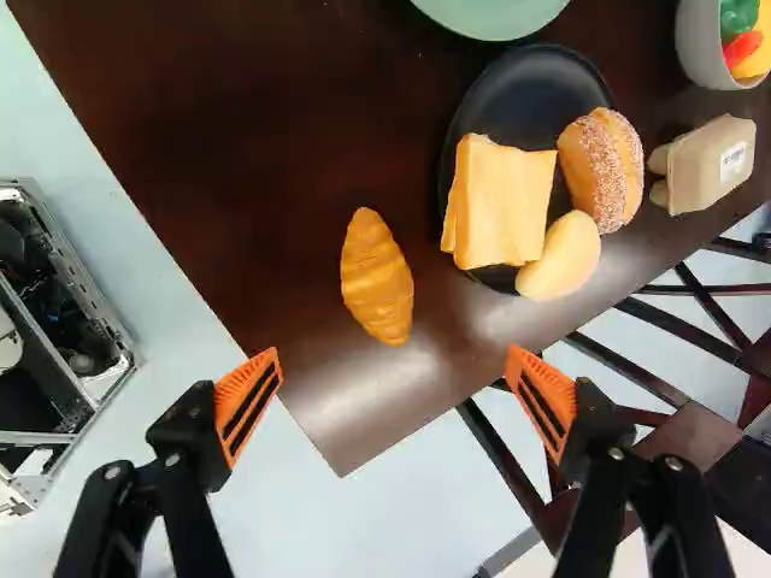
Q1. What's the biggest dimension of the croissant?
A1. Somewhere around 12.1 centimeters.

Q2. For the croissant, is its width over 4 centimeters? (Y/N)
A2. Y

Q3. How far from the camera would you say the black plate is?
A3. Somewhere near 28.3 centimeters.

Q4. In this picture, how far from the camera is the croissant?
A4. Looks like 25.4 centimeters.

